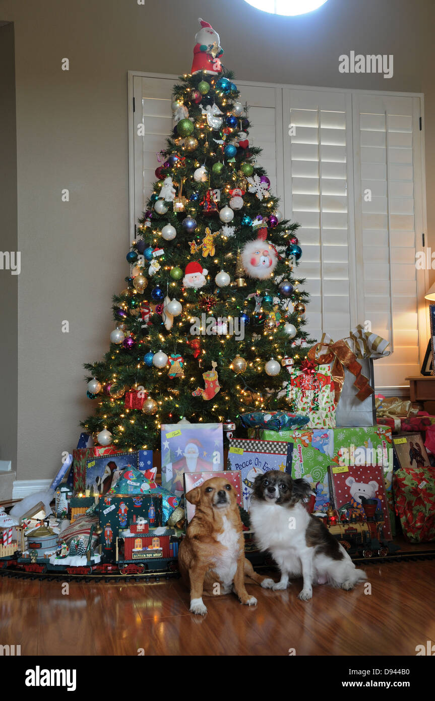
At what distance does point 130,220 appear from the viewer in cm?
409

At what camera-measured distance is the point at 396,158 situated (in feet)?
14.8

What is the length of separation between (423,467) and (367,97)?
3.23 m

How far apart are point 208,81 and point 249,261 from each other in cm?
121

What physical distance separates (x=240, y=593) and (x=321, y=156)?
11.7ft

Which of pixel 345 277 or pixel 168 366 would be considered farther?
pixel 345 277

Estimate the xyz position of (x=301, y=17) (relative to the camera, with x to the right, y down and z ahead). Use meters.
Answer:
(0.69, -2.73, 4.50)

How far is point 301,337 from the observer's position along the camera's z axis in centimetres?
339

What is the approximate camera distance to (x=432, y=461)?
2.96 m

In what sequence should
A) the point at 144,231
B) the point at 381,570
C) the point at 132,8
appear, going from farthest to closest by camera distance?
the point at 132,8, the point at 144,231, the point at 381,570

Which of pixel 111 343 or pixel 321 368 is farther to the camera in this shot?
pixel 111 343

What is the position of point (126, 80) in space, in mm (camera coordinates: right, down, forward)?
(-687, -2039, 4152)

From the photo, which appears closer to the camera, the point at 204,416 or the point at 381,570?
the point at 381,570

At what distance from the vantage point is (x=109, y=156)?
13.5ft

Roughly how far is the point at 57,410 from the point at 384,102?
3.59 m

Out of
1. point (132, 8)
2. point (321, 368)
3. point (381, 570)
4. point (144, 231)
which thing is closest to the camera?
point (381, 570)

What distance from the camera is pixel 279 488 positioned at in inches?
76.6

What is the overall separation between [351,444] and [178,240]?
1.56 metres

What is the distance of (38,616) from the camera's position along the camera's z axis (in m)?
1.80

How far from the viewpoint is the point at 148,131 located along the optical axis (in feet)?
13.6

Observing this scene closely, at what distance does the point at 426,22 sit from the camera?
4.71 m

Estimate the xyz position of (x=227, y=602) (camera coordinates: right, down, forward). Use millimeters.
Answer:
(33, 863, 1880)

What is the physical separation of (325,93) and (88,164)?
6.58ft
